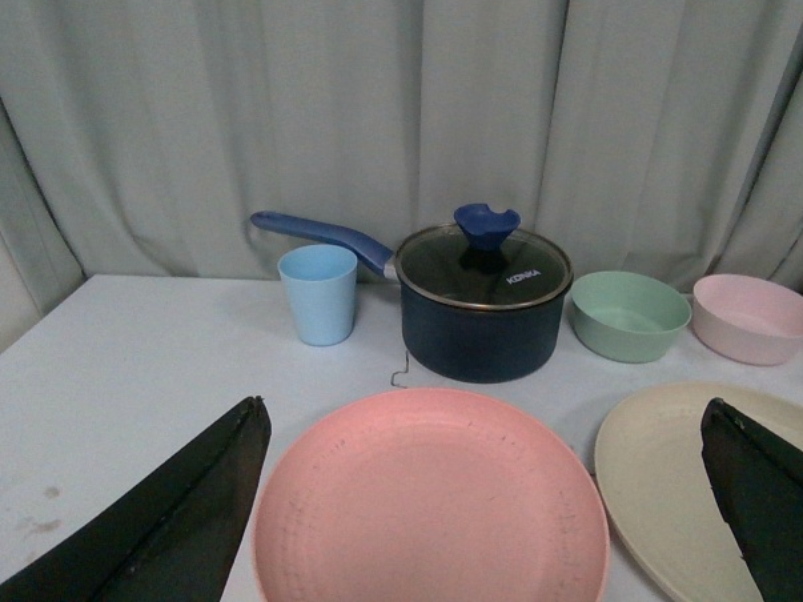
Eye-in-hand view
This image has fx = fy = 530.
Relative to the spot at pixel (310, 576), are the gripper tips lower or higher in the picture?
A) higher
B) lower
A) higher
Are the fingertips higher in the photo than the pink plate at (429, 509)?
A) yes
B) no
A) yes
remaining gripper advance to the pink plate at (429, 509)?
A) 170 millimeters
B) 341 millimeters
A) 170 millimeters
